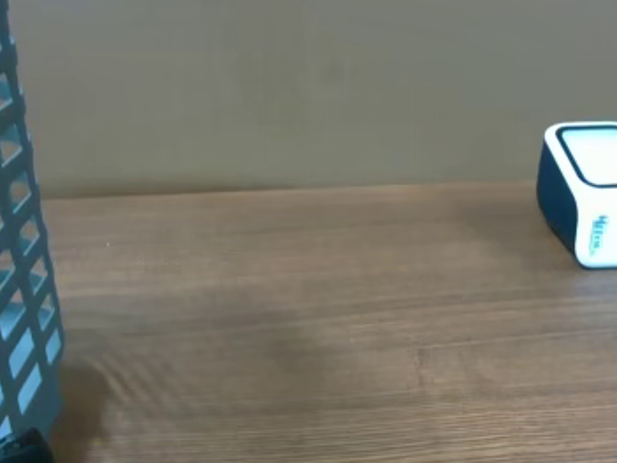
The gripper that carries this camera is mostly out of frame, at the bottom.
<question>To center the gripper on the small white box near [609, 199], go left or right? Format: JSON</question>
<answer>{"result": "right"}</answer>
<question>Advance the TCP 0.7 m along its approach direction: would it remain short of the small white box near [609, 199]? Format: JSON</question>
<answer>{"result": false}</answer>
